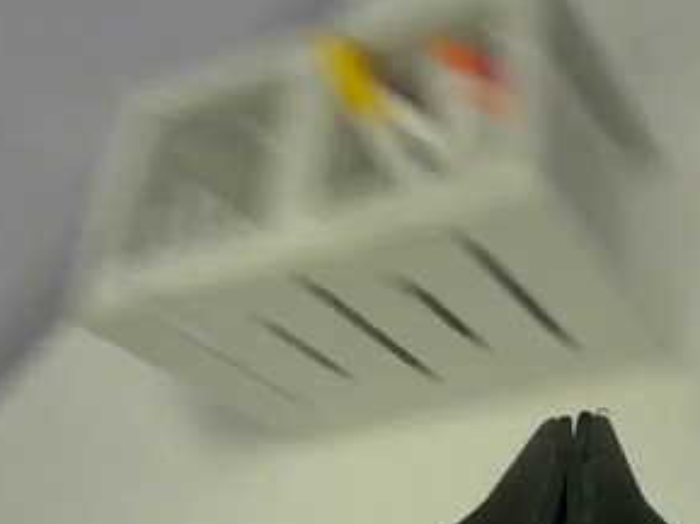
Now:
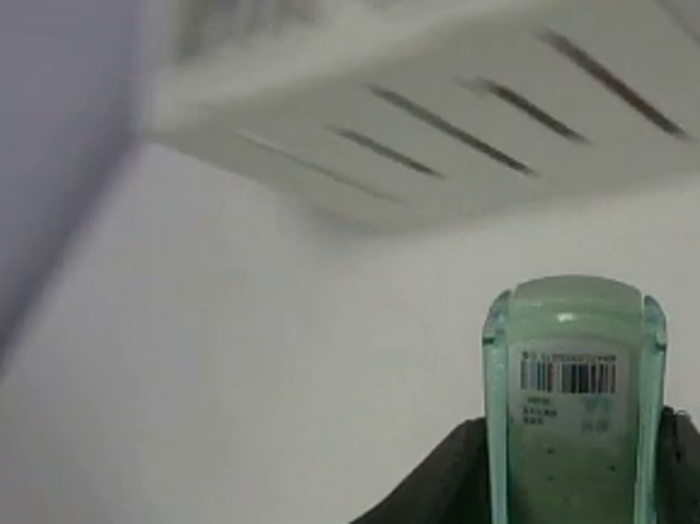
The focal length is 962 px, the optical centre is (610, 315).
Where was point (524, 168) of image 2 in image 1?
[429, 372]
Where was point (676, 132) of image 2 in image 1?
[569, 341]
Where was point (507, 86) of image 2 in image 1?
[426, 289]
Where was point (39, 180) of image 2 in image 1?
out of view
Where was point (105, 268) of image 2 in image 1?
out of view
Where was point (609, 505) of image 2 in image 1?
moved
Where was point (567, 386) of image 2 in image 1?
moved
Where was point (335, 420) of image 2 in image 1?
out of view
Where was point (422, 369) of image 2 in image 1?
out of view
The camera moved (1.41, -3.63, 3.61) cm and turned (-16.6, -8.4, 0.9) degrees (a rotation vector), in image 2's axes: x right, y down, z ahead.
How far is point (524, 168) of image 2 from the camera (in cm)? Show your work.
Match in image 1: (429, 372)
Lens distortion: small
Corrected for the turn = (429, 372) rotated by (16.6, 8.4, -0.9) degrees = (569, 92)
Shift in y = 92 - 168 = -76 px
Pixels from centre = 92 - 315 = -223 px
Depth = (focal length * move down - pixels from centre * move ahead) / shift = (962 * (-3.63) - (-223) * 3.61) / (-76) = (-3492.06 - (-805.03)) / (-76) = -2687.03 / (-76) = 35.4 cm
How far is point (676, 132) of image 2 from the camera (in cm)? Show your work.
Match in image 1: (569, 341)
Lens distortion: small
Corrected for the turn = (569, 341) rotated by (16.6, 8.4, -0.9) degrees = (711, 55)
Shift in y = 55 - 132 = -77 px
Pixels from centre = 55 - 315 = -260 px
Depth = (focal length * move down - pixels from centre * move ahead) / shift = (962 * (-3.63) - (-260) * 3.61) / (-77) = (-3492.06 - (-938.6)) / (-77) = -2553.46 / (-77) = 33.2 cm
